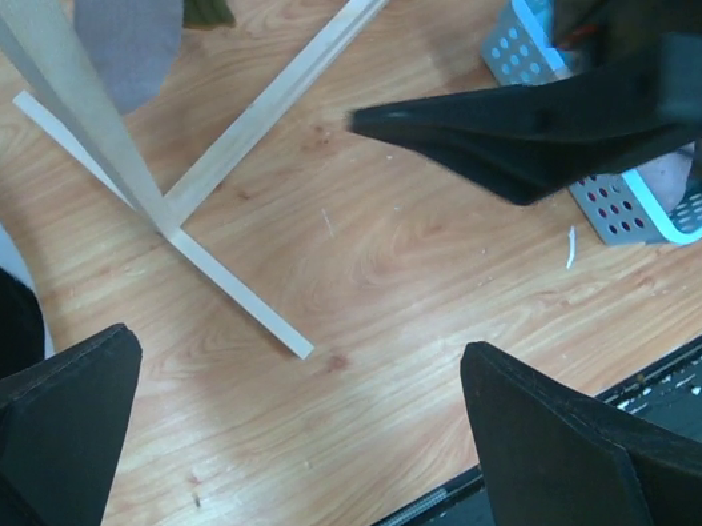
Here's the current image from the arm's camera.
depth at point (83, 470): 10.9 centimetres
distance from camera to point (247, 31): 44.0 centimetres
point (32, 128) depth value: 39.9 centimetres
depth at point (116, 525): 37.9 centimetres
point (377, 521) depth from viewpoint: 41.7 centimetres
